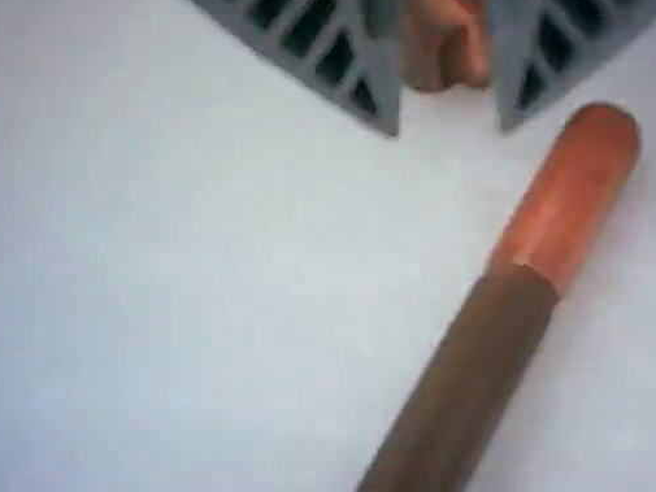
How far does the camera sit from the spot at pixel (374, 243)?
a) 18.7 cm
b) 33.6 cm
a)
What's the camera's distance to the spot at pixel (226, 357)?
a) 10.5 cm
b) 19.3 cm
b)
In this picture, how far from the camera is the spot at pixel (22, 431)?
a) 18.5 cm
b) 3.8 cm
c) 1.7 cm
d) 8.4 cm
a)
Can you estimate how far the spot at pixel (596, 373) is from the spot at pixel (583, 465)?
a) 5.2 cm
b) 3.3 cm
b)
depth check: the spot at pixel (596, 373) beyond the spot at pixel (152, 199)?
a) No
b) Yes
b)
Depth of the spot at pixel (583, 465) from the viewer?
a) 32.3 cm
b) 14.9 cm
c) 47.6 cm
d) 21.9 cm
d)
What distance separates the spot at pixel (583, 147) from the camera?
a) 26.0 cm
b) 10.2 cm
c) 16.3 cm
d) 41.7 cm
c)
